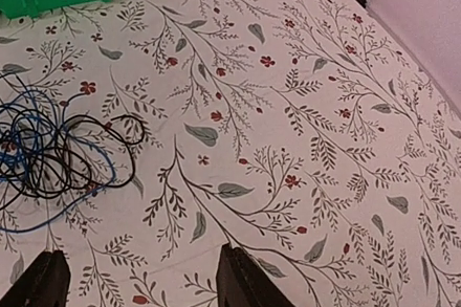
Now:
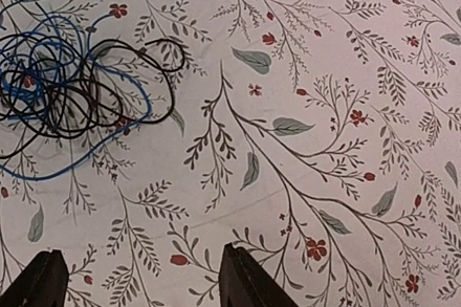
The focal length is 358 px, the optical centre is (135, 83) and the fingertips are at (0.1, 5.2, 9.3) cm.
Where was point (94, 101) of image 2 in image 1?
[67, 166]
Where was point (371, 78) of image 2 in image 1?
[305, 147]
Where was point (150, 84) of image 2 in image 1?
[115, 153]
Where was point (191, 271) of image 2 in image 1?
out of view
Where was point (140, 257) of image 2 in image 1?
[107, 297]
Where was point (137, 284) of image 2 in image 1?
out of view
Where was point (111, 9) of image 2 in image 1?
[82, 86]
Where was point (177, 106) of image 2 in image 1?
[137, 173]
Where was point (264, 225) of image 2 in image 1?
[211, 271]
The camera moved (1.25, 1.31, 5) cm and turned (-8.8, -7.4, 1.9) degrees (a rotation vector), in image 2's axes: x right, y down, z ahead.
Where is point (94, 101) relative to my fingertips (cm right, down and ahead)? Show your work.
In image 1: (67, 166)
Lens distortion: too large to triangulate
Depth by eye ≈ 26.4 cm
Right of the camera = (x − centre x) × depth ÷ focal length = (94 − 135) × 26.4 ÷ 358 = -3.0 cm
Down from the camera = (y − centre y) × depth ÷ focal length = (101 − 83) × 26.4 ÷ 358 = 1.3 cm
Offset = (right, down, depth) − fingertips = (-3.0, 1.3, 26.4) − (0.1, 5.2, 9.3) = (-3.1, -3.9, 17.1) cm
Between the fingers? no
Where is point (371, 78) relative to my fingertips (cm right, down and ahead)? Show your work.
In image 1: (305, 147)
Lens distortion: too large to triangulate
Depth by eye ≈ 25.3 cm
Right of the camera ≈ 19.6 cm
Down from the camera ≈ -0.4 cm
Offset = (right, down, depth) − fingertips = (19.6, -0.4, 25.3) − (0.1, 5.2, 9.3) = (19.5, -5.6, 16.0) cm
Between the fingers? no
